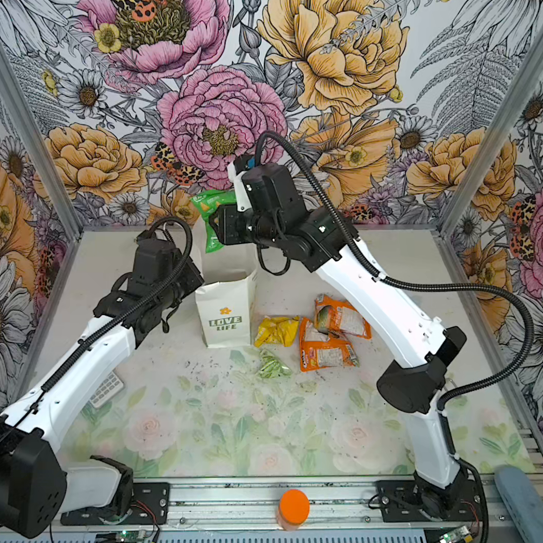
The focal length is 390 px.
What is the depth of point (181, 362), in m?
0.947
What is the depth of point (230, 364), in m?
0.943
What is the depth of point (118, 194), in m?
1.182
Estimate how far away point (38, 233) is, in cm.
107.1
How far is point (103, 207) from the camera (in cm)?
121.7
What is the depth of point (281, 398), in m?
0.893
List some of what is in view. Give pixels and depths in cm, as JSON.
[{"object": "white calculator", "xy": [113, 384], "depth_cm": 89.6}, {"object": "yellow snack packet", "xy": [272, 330], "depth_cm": 89.5}, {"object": "small green candy wrapper", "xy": [270, 366], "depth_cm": 89.3}]
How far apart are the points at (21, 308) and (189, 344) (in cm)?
43.8
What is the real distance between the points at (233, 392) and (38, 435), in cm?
53.6
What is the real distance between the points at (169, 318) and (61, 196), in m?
0.658
